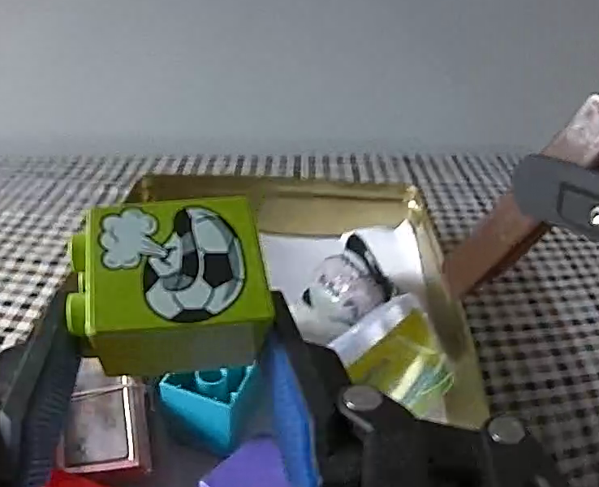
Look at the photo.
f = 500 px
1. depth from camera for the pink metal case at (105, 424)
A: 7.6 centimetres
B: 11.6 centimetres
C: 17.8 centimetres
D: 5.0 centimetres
C: 17.8 centimetres
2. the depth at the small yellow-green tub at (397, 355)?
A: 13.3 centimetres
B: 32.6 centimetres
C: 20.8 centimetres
C: 20.8 centimetres
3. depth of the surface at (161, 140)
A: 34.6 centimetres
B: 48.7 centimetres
B: 48.7 centimetres
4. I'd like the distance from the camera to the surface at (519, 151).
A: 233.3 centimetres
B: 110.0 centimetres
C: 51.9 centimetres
C: 51.9 centimetres
